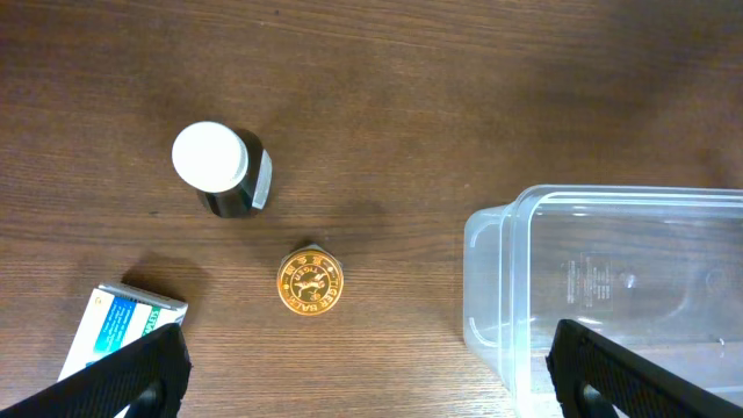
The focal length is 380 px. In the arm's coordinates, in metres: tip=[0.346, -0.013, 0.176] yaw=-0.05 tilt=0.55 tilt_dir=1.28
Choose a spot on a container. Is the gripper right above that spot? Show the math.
Container: at (610, 257)
Going straight down, the gripper lands at: (337, 282)
Offset right in the image ≈ 0.233 m
Offset up in the image ≈ 0.013 m
Image right, in the arm's axes = (cos(yaw), sin(yaw)) = (cos(-0.05), sin(-0.05)) = (0.999, -0.050)
Image up, in the arm's axes = (-sin(yaw), cos(yaw)) = (0.050, 0.999)
Move = offset right * image right + offset up * image up = 0.233 * (0.999, -0.050) + 0.013 * (0.050, 0.999) = (0.233, 0.001) m
New position = tip + move = (0.346, -0.013) + (0.233, 0.001) = (0.579, -0.012) m
Length of the move = sqrt(0.233^2 + 0.001^2) = 0.233 m
Lined up (within 0.02 m)? 0.233 >= 0.02, so no
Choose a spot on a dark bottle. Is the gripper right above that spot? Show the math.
Dark bottle: at (221, 157)
Going straight down, the gripper lands at: (337, 282)
Offset right in the image ≈ -0.056 m
Offset up in the image ≈ 0.060 m
Image right, in the arm's axes = (cos(yaw), sin(yaw)) = (cos(-0.05), sin(-0.05)) = (0.999, -0.050)
Image up, in the arm's axes = (-sin(yaw), cos(yaw)) = (0.050, 0.999)
Move = offset right * image right + offset up * image up = -0.056 * (0.999, -0.050) + 0.060 * (0.050, 0.999) = (-0.053, 0.063) m
New position = tip + move = (0.346, -0.013) + (-0.053, 0.063) = (0.293, 0.050) m
Length of the move = sqrt((-0.053)^2 + 0.063^2) = 0.082 m
Lined up (within 0.02 m)? 0.082 >= 0.02, so no
